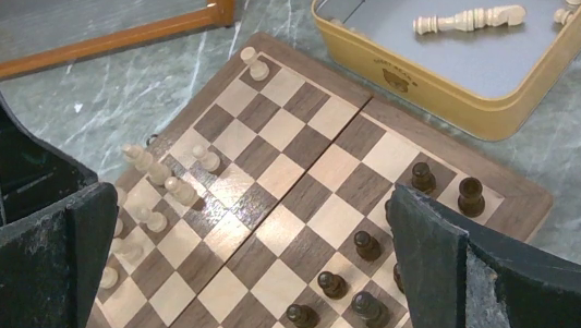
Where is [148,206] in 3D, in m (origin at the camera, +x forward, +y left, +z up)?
(0.401, 0.121, -0.036)

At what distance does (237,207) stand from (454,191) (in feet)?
0.523

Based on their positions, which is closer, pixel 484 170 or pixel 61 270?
pixel 61 270

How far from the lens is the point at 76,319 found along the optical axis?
0.395 ft

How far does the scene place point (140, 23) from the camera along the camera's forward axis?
551 millimetres

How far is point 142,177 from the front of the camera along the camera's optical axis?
418mm

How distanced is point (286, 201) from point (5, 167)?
18.8 cm

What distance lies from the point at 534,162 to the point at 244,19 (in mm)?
313

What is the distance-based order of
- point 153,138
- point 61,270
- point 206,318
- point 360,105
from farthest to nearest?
point 153,138 > point 360,105 > point 206,318 > point 61,270

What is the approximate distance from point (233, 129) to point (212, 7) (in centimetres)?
14.8

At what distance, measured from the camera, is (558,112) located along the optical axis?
346mm

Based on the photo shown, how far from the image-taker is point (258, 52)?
0.436 metres

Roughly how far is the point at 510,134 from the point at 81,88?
453mm

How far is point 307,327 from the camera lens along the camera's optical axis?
31.2 cm

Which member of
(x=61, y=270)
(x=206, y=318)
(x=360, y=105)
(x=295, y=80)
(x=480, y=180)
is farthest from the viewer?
(x=295, y=80)

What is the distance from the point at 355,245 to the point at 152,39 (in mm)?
358

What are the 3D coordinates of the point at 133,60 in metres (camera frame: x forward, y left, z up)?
(0.531, 0.181, 0.119)

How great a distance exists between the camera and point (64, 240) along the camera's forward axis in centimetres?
11.3

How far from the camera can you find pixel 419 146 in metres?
0.343

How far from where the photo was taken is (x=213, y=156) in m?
0.392

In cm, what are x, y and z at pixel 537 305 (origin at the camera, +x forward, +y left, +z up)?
(6.8, -3.4, -2.0)

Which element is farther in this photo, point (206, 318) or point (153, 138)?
point (153, 138)

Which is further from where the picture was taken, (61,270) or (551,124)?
(551,124)
